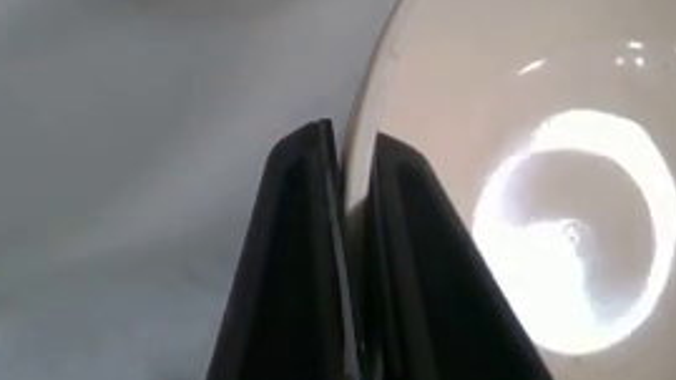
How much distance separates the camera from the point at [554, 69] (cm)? 16.2
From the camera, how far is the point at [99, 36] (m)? 0.250
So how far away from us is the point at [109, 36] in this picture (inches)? 9.9
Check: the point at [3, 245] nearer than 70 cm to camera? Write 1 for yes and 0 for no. 1
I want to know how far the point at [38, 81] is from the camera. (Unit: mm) 260
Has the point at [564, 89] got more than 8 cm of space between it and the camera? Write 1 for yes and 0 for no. 1
